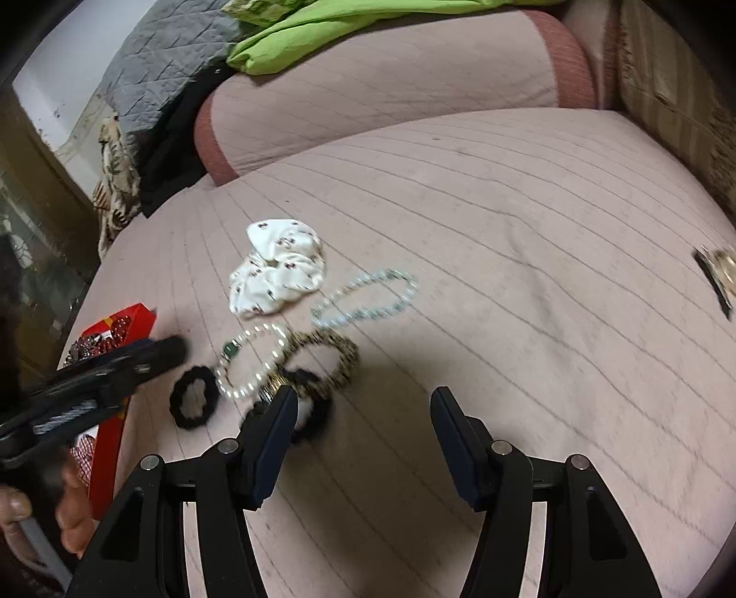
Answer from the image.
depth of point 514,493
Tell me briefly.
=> Looks like 2.1 in.
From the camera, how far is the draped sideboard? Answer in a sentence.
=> I can't spot any draped sideboard.
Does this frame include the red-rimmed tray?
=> yes
